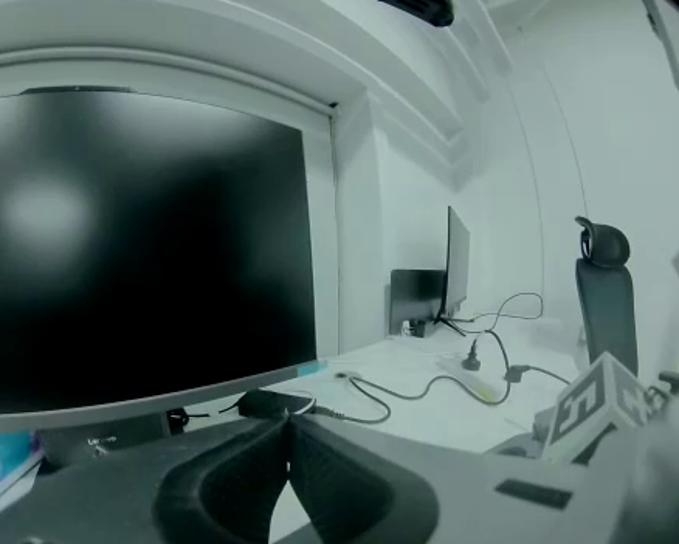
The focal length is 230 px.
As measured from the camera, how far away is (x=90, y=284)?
120 millimetres

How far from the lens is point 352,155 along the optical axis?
968mm

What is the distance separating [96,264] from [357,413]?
407mm

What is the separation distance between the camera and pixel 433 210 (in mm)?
1284

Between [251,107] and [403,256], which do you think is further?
[403,256]

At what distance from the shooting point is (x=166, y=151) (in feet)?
0.56

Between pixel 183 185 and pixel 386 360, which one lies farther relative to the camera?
pixel 386 360

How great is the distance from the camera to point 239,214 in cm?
22.1

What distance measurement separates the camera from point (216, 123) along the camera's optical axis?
20.8cm

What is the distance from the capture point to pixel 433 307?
1.04 m

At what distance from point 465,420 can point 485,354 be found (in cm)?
36.4

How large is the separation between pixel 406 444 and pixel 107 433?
0.32 m

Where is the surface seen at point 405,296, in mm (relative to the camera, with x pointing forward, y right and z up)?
(861, 241, -87)

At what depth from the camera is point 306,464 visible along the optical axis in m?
0.08

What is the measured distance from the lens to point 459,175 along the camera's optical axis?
161.7 centimetres

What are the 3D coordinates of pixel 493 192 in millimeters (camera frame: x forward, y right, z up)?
(1496, 1045, 542)

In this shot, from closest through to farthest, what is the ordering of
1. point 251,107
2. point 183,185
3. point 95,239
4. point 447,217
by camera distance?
point 95,239 < point 183,185 < point 251,107 < point 447,217

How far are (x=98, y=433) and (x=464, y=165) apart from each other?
2090 mm

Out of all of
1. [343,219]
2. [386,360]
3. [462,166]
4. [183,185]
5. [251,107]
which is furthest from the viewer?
[462,166]

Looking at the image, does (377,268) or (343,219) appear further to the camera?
(343,219)

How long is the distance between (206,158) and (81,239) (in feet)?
0.45

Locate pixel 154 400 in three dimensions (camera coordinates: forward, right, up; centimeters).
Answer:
(14.3, -15.8, -11.1)

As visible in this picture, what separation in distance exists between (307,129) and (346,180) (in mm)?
270
